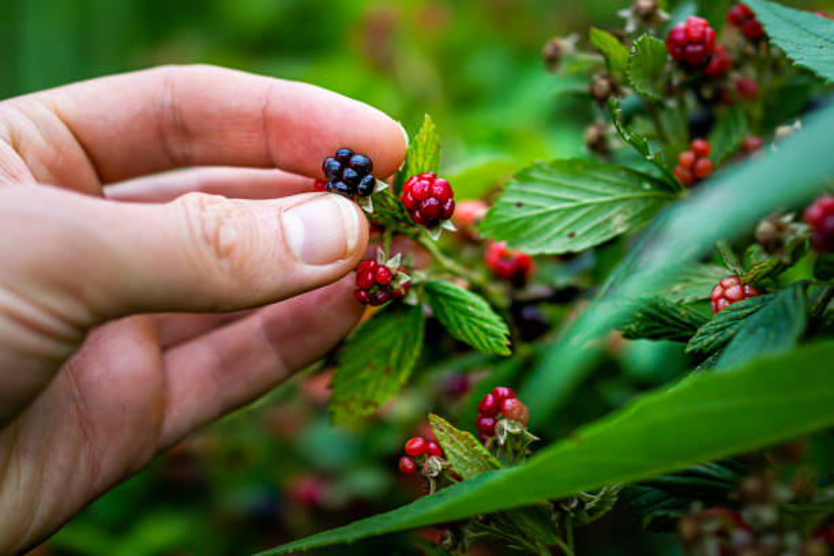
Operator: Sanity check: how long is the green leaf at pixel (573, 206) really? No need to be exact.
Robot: 0.04 meters
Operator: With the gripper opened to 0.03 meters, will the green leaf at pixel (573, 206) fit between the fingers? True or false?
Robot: true
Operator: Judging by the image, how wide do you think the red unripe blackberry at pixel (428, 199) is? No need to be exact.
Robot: 0.01 meters
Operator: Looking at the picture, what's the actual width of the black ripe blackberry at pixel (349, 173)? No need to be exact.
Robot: 0.01 meters
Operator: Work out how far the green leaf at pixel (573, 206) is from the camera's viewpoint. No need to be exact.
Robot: 0.17 meters
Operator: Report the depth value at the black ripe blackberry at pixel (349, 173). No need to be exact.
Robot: 0.16 meters
